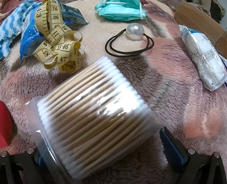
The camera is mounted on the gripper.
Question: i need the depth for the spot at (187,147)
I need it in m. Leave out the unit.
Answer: 0.069

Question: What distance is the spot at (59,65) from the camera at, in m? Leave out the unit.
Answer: 0.076

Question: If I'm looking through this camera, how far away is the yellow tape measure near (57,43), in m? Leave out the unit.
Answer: 0.070

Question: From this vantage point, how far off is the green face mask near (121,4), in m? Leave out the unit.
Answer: 0.132

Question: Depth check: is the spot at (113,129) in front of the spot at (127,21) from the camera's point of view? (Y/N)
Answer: Y

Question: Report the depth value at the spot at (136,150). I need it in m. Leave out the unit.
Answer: 0.069

